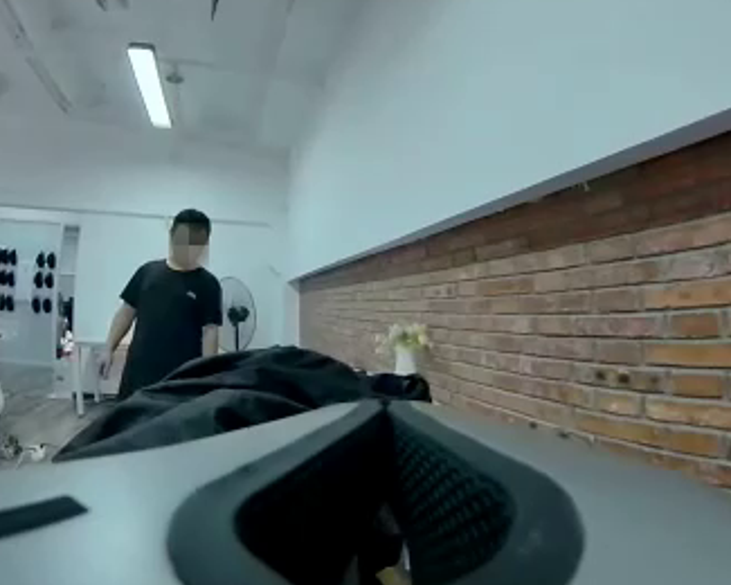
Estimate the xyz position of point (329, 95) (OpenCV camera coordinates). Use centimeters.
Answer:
(-31.4, -156.3, 242.3)

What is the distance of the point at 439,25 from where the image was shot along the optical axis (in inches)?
39.49

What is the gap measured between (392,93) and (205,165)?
304.1 centimetres

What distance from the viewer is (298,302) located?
3.913 metres

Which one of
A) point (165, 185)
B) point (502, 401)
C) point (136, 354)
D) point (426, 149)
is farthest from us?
point (165, 185)

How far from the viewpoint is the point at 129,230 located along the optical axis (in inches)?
131.00

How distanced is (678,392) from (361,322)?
168.0 centimetres

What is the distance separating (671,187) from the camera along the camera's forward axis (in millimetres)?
498

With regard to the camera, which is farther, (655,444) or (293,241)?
(293,241)

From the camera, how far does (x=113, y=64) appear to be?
7.807 ft

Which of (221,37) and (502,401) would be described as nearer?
(502,401)

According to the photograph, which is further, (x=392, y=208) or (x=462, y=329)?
(x=392, y=208)

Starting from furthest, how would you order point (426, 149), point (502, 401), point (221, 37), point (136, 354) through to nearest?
point (221, 37) → point (136, 354) → point (426, 149) → point (502, 401)

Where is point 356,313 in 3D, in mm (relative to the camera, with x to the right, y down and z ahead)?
(-57, 136, 2169)

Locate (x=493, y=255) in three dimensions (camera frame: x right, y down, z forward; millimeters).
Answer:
(400, -108, 1012)

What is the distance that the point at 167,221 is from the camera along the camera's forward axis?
3465 millimetres

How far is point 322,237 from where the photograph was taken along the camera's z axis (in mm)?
2409

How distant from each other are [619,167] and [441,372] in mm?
945

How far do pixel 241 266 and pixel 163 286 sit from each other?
2129mm

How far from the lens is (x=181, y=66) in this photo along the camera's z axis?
7.838ft

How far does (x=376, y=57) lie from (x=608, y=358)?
176.4 cm

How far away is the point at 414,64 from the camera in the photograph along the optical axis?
1191 millimetres

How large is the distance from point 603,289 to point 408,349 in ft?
2.578
